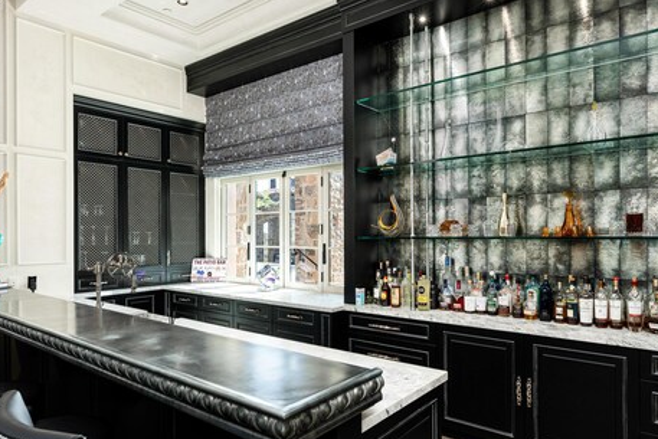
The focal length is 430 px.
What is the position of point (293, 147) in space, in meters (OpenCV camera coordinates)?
(-0.36, -0.73, 4.44)

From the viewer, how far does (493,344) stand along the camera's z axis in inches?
107

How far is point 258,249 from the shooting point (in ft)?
17.0

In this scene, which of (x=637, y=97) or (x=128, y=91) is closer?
(x=637, y=97)

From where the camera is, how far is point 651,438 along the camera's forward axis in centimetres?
217

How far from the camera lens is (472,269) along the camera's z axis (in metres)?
3.30

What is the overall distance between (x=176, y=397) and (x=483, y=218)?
2.74m

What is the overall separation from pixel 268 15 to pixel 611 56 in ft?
9.57

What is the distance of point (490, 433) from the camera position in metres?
2.73

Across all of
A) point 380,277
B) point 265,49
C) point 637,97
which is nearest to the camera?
point 637,97

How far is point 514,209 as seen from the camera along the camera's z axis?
312 centimetres

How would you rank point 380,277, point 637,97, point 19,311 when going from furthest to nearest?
point 380,277, point 637,97, point 19,311

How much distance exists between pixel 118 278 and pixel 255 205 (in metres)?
1.66

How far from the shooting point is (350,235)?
360 centimetres

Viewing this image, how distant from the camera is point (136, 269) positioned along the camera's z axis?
15.8 feet

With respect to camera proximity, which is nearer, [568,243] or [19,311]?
[19,311]

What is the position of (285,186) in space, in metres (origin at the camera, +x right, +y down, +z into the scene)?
(-0.47, -0.37, 4.85)

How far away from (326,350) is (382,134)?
7.80 feet

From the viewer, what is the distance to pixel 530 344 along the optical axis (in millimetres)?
2572

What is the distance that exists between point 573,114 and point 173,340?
2880mm

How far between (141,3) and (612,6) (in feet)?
12.5

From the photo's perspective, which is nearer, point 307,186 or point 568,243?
point 568,243

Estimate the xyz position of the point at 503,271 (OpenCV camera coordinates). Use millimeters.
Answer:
(1313, 391, 3134)
